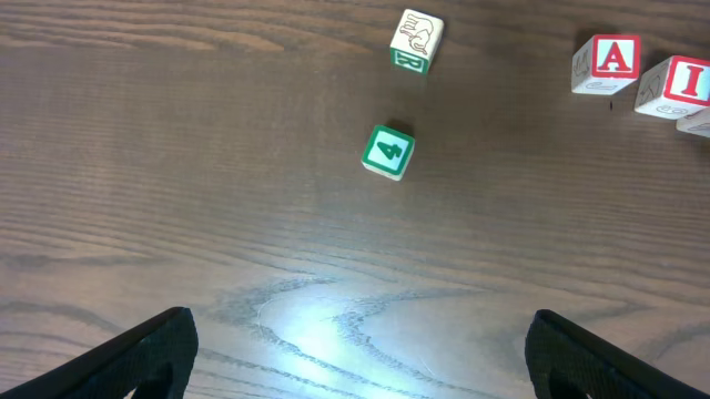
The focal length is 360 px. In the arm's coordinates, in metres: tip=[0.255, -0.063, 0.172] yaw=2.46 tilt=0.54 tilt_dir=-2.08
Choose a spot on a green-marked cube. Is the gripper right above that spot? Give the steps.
Green-marked cube: pixel (391, 145)
Going straight down, the gripper lands at: (380, 262)
Gap right in the image: about 0.008 m
Gap up in the image: about 0.084 m
Image right, in the arm's axes = (cos(yaw), sin(yaw)) = (cos(2.46), sin(2.46)) = (-0.777, 0.630)
Image up, in the arm's axes = (-sin(yaw), cos(yaw)) = (-0.630, -0.777)
Move = gap right * image right + gap up * image up = 0.008 * (-0.777, 0.630) + 0.084 * (-0.630, -0.777) = (-0.059, -0.060) m
Goal = tip + move = (0.255, -0.063) + (-0.059, -0.060) = (0.196, -0.123) m
Distance to move = sqrt((-0.059)^2 + (-0.060)^2) = 0.084 m
Lined up (within 0.02 m)? 0.084 >= 0.02, so no
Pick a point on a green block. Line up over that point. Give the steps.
Green block: pixel (405, 60)
Going straight down, the gripper lands at: (380, 262)
Gap right in the image: about 0.019 m
Gap up in the image: about 0.152 m
Image right, in the arm's axes = (cos(yaw), sin(yaw)) = (cos(2.46), sin(2.46)) = (-0.777, 0.630)
Image up, in the arm's axes = (-sin(yaw), cos(yaw)) = (-0.630, -0.777)
Move = gap right * image right + gap up * image up = 0.019 * (-0.777, 0.630) + 0.152 * (-0.630, -0.777) = (-0.111, -0.106) m
Goal = tip + move = (0.255, -0.063) + (-0.111, -0.106) = (0.144, -0.169) m
Distance to move = sqrt((-0.111)^2 + (-0.106)^2) = 0.153 m
Lined up before the move (within 0.02 m)? 0.153 >= 0.02, so no
